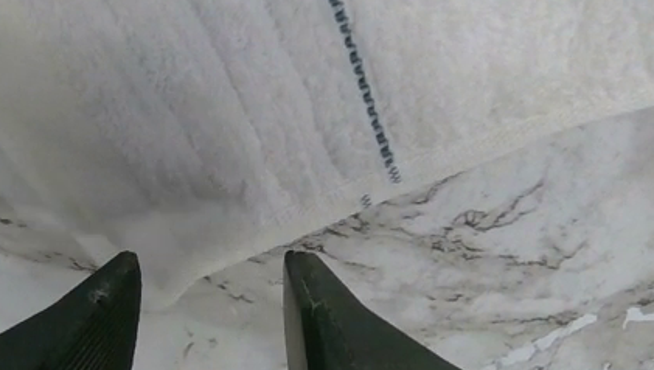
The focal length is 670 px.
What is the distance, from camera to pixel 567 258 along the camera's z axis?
0.218 meters

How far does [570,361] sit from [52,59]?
20.1 cm

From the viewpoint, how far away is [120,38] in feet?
0.458

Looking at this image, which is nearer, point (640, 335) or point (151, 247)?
point (151, 247)

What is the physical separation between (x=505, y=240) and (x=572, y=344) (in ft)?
0.201

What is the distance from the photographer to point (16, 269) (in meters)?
0.161

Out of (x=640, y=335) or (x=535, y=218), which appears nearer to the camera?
(x=535, y=218)

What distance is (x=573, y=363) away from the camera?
0.248 m

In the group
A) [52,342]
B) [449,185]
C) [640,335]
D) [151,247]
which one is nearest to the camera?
[52,342]

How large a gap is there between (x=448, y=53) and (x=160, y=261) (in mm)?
89

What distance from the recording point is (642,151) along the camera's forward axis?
8.00 inches

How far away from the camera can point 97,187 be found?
156 millimetres

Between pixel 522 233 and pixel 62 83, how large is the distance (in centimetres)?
13.7

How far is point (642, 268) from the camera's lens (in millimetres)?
231

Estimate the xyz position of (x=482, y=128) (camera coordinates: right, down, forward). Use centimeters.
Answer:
(4.0, -1.5, 18.1)

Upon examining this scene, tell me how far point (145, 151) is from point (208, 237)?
3.0 cm

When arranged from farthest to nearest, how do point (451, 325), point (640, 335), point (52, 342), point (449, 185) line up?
point (640, 335) → point (451, 325) → point (449, 185) → point (52, 342)

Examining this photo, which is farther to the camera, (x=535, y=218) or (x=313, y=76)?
(x=535, y=218)

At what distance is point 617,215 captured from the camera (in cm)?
21.4

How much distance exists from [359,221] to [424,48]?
0.050 meters

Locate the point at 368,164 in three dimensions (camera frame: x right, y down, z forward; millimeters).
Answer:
(10, -5, 176)

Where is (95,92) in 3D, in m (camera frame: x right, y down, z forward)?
(-0.051, -0.021, 0.144)

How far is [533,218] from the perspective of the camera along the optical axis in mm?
205
